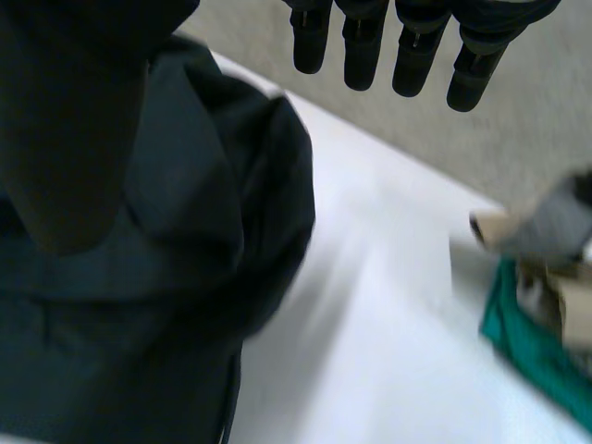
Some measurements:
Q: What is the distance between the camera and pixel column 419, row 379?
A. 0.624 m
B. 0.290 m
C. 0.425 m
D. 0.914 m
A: B. 0.290 m
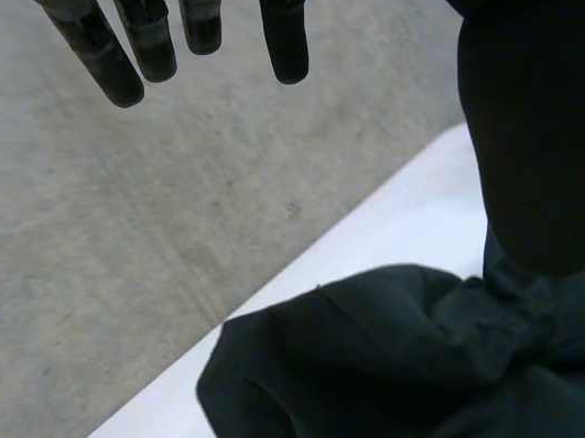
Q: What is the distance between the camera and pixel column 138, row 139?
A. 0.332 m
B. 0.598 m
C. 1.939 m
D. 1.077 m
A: B. 0.598 m
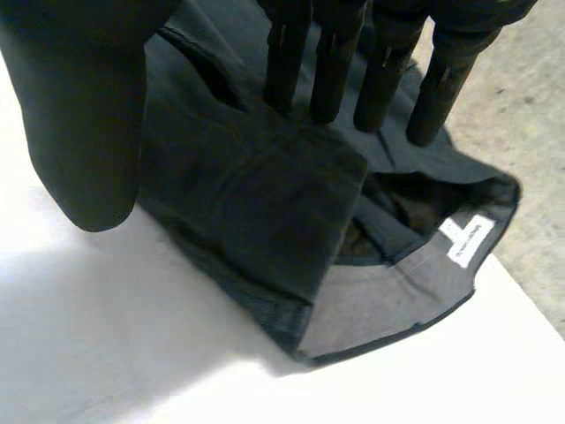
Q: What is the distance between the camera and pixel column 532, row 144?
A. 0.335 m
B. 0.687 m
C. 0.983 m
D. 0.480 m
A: D. 0.480 m
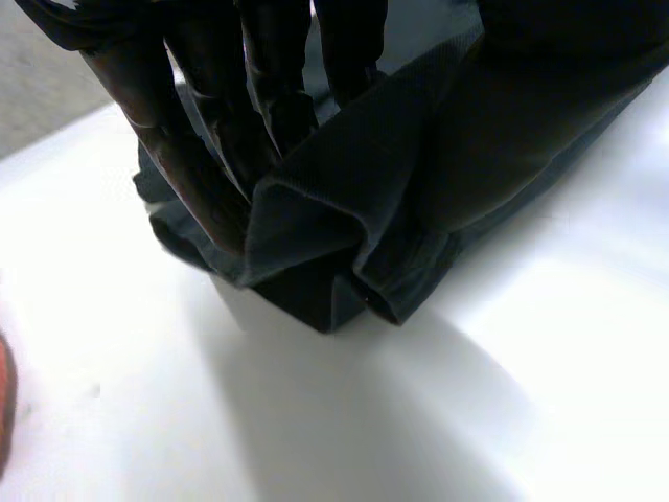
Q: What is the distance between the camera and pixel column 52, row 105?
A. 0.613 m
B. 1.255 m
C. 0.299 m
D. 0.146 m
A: A. 0.613 m
